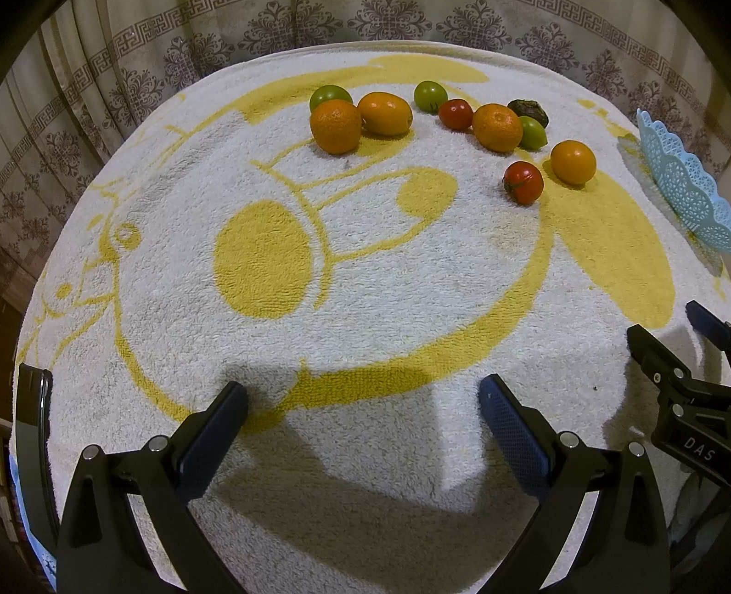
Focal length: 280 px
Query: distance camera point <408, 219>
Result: 0.146 m
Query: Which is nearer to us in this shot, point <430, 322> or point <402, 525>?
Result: point <402, 525>
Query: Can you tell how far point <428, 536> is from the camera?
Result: 0.079 m
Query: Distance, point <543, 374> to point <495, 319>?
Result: 0.035 m
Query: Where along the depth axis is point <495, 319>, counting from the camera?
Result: 0.119 m
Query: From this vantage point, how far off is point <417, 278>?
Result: 0.129 m
